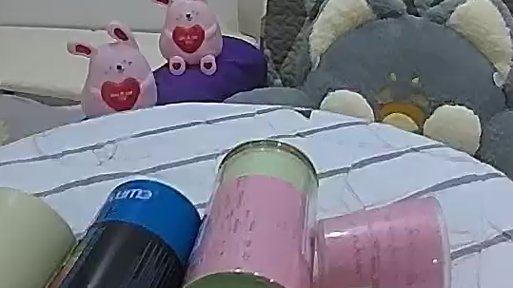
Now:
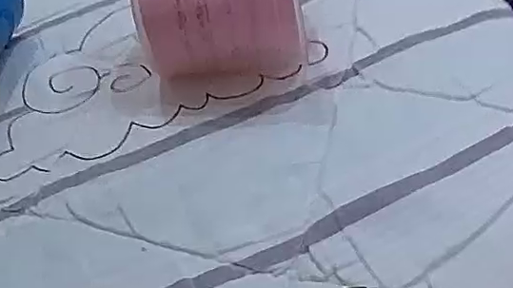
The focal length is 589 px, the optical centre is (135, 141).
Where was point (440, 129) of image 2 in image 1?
out of view
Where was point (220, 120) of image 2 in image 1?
out of view
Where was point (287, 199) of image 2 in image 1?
out of view
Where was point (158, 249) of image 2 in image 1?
out of view
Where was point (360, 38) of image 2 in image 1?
out of view
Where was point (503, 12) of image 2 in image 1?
out of view
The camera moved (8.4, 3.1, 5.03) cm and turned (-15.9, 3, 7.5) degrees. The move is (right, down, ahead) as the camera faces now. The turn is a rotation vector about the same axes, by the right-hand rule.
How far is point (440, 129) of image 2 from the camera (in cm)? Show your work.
Match in image 1: out of view, so can't triangulate
Depth by eye ≈ 20.6 cm
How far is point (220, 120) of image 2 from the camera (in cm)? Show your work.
Match in image 1: out of view, so can't triangulate
Depth by eye ≈ 23.8 cm
